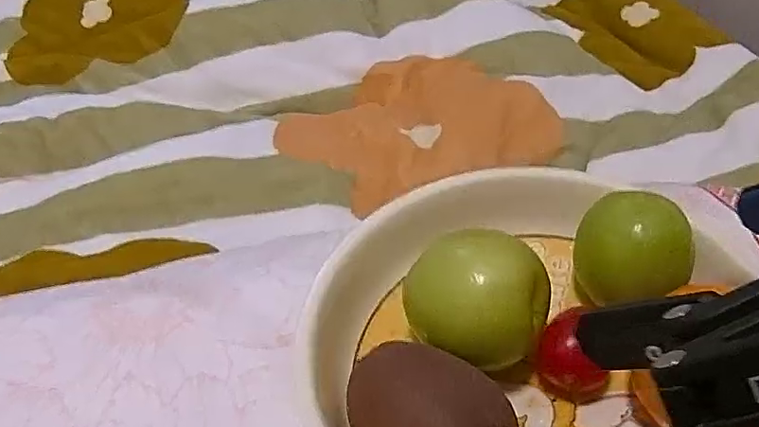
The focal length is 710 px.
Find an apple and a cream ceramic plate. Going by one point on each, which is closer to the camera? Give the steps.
Apple: pixel (475, 291), depth: about 24.5 cm
Cream ceramic plate: pixel (354, 312), depth: about 28.1 cm
Compare the depths: 24.5 < 28.1
Closer: apple
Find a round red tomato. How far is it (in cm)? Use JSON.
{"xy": [554, 355], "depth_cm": 25.3}
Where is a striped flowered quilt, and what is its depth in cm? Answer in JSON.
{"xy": [117, 107], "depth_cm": 71.0}
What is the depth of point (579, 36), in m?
0.772
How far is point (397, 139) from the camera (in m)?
0.660
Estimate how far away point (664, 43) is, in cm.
73.1
